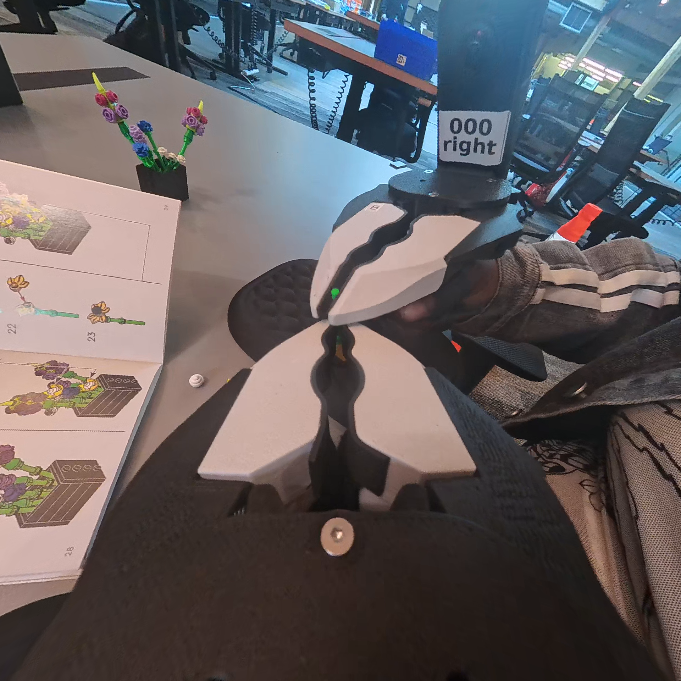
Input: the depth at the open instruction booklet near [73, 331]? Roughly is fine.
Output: 16 cm
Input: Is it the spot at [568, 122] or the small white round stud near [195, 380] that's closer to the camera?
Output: the small white round stud near [195, 380]
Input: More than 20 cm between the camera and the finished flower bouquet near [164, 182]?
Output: yes
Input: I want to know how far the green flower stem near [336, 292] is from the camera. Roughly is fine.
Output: 12 cm
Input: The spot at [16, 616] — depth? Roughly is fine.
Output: 9 cm
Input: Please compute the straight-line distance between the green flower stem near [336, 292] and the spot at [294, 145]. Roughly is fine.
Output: 50 cm
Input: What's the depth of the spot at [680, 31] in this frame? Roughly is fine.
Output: 392 cm
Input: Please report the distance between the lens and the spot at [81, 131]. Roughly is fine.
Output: 33 cm
